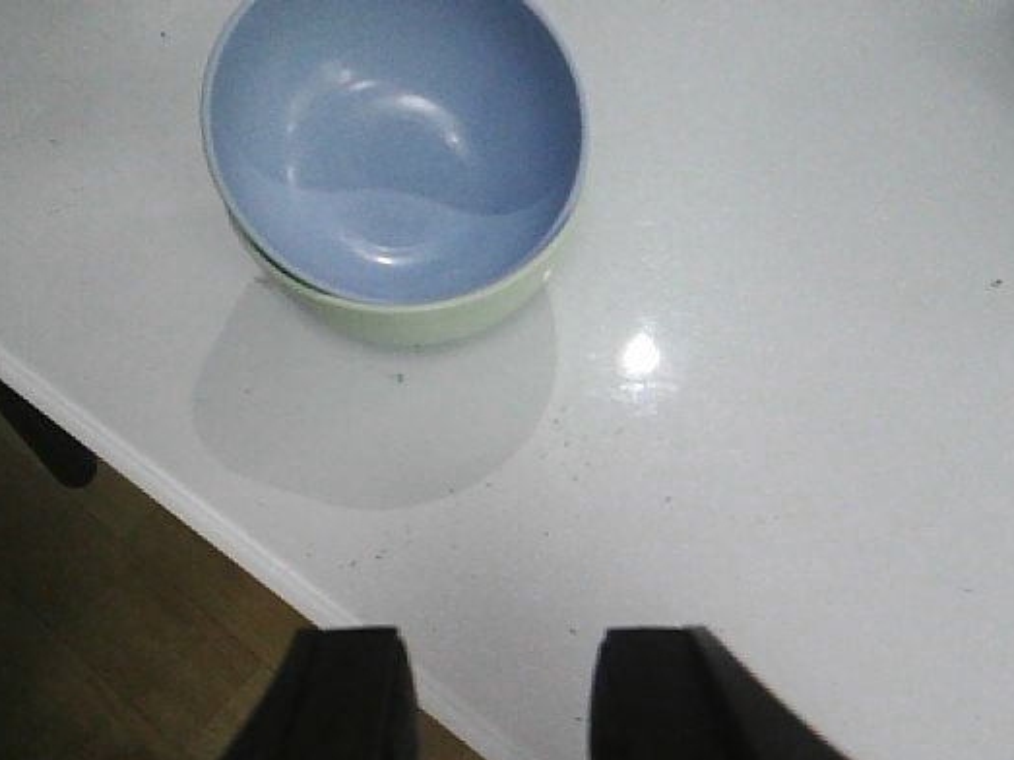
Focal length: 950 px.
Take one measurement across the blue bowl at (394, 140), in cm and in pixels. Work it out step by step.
True span ≈ 13.2 cm
Edges: (206, 152), (582, 152)
Apparent span = 582 - 206 = 376 px
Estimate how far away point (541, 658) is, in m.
0.326
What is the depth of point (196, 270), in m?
0.405
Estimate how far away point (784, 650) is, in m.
0.325
